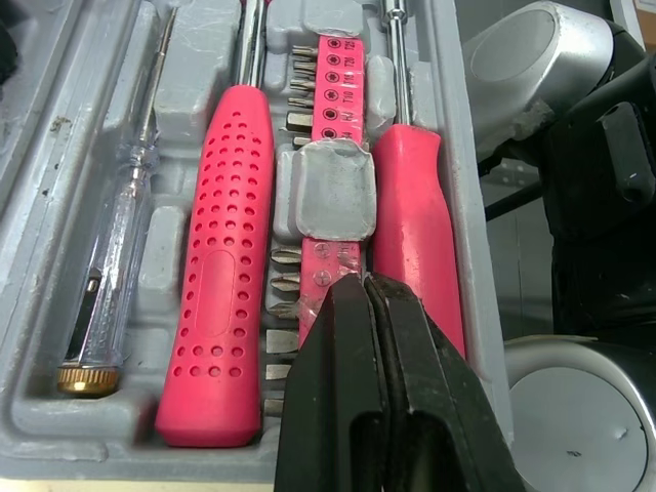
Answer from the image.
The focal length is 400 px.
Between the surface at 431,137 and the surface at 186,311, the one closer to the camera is the surface at 186,311.
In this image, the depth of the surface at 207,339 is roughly 9 cm.
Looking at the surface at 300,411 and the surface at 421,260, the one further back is the surface at 421,260.
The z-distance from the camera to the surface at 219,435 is 8 cm.
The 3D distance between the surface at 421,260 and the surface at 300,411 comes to 6 cm.
